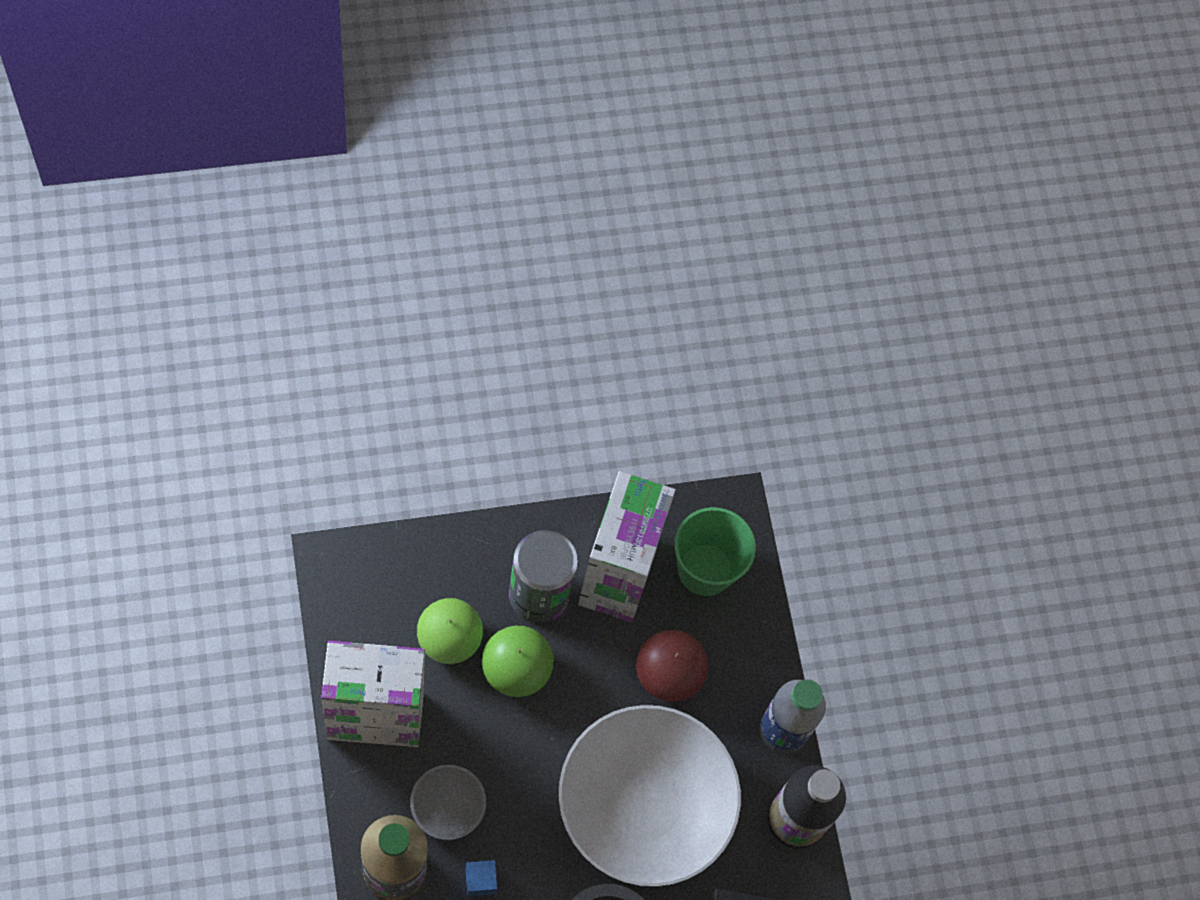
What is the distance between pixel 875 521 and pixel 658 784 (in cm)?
100.4

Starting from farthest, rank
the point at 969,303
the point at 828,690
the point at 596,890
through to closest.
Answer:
the point at 969,303 → the point at 828,690 → the point at 596,890

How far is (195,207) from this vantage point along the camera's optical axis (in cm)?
325.6

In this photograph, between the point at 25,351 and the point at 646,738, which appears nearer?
the point at 646,738

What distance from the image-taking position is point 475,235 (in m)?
3.278

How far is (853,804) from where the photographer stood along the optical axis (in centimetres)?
299.8

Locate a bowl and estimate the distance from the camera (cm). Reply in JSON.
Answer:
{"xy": [448, 802], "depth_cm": 222.4}

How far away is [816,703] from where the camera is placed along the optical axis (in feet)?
7.056

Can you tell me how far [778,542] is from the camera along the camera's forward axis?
10.282 ft

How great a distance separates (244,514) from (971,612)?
1.068 meters

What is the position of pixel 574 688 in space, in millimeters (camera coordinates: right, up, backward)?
(-27, -256, -2285)

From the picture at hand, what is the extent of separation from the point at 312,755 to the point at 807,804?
1.038 meters

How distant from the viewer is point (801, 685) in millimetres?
2156

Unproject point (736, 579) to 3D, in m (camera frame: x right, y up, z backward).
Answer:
(0.145, -0.137, -2.262)

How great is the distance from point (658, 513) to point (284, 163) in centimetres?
133.3

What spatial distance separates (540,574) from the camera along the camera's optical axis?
2.201 metres

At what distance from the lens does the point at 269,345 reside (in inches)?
125.25

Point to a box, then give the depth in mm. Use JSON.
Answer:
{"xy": [373, 693], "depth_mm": 2094}

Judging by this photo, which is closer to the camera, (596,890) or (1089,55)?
(596,890)
